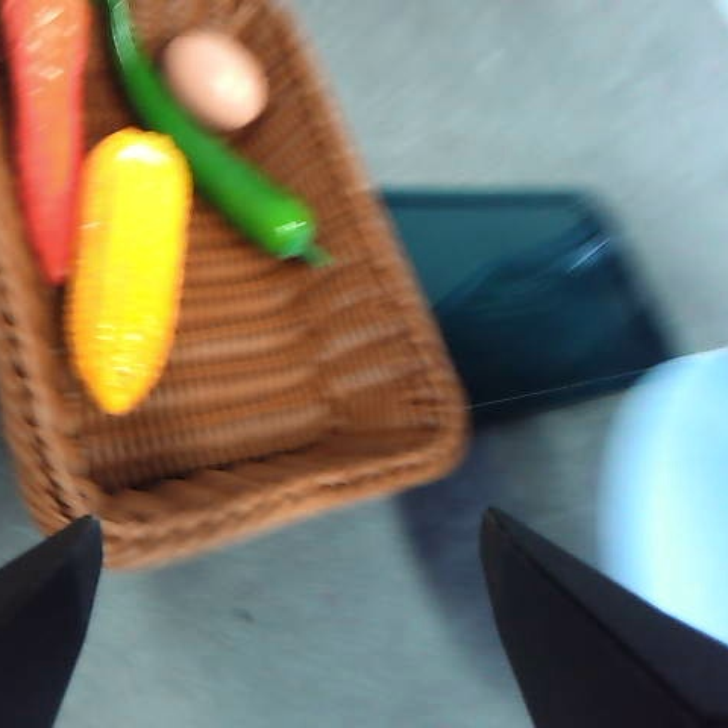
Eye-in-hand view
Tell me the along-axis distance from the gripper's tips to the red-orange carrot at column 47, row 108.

22.9 cm

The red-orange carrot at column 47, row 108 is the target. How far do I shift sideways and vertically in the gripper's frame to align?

left: 11.2 cm, up: 7.0 cm

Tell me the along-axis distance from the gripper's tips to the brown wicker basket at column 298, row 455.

19.2 cm

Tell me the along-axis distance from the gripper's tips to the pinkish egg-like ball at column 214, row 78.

30.0 cm

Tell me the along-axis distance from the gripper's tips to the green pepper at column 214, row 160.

27.4 cm

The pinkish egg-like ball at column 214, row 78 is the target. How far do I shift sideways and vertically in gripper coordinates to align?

left: 4.4 cm, up: 8.6 cm

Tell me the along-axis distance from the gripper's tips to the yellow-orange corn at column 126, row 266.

18.3 cm

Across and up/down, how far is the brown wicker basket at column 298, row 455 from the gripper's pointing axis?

right: 0.1 cm, down: 8.7 cm

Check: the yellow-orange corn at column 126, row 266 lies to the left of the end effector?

yes

